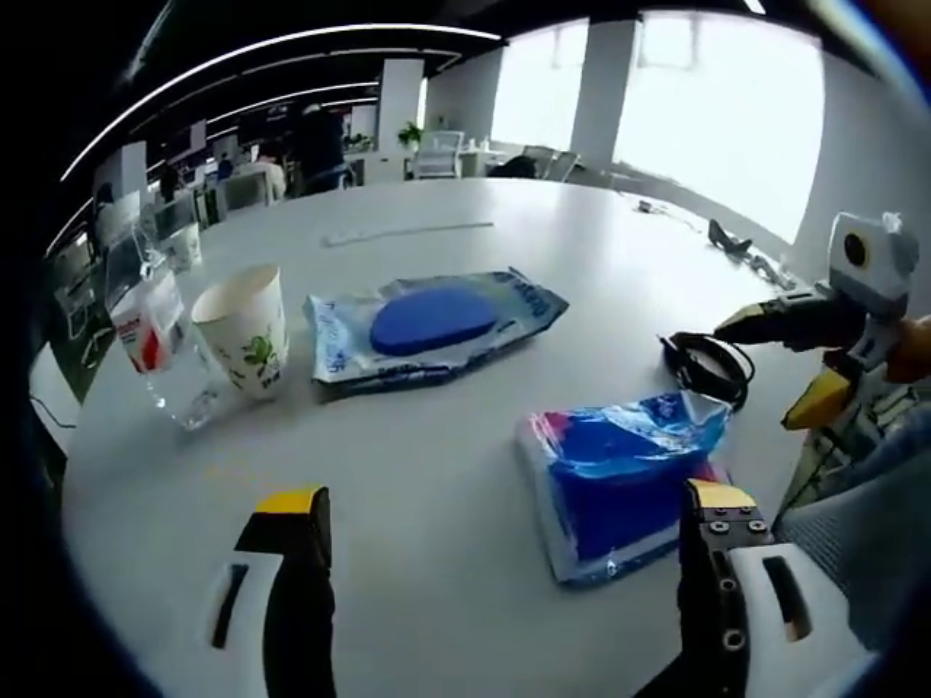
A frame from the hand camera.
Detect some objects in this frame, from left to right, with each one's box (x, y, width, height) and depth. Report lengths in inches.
white paper cup: [192, 265, 97, 135], 5.3 in
wet wipes pack: [304, 269, 265, 125], 10.1 in
green potted plant: [397, 121, 26, 29], 107.0 in
office chair: [413, 131, 51, 48], 104.9 in
blue tissue pack: [516, 391, 216, 195], 5.1 in
office chair: [522, 145, 34, 34], 88.6 in
office chair: [543, 151, 37, 31], 71.5 in
coiled black cable: [660, 332, 96, 80], 9.6 in

